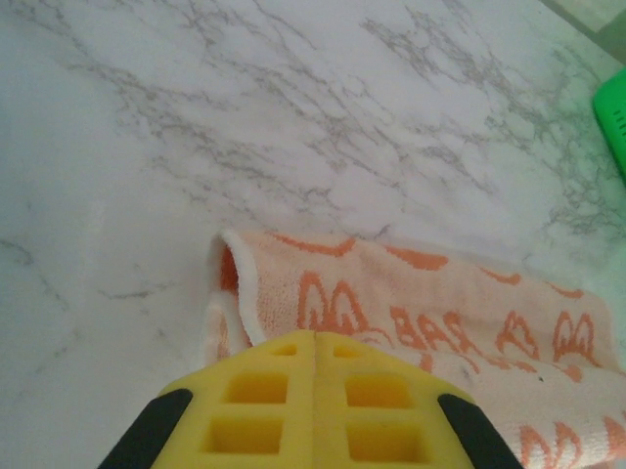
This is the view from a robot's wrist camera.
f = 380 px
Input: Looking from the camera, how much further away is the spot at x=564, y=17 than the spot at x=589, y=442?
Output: 25.6 cm
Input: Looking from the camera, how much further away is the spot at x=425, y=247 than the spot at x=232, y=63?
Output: 2.9 cm
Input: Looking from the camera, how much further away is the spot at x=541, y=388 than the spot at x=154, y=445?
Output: 12.4 cm
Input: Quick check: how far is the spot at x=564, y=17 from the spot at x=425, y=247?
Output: 39.6 cm
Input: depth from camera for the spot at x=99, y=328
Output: 13.0 cm
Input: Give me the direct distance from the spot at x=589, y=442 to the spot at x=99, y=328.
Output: 21.2 cm
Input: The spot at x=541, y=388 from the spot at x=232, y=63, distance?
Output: 21.4 cm
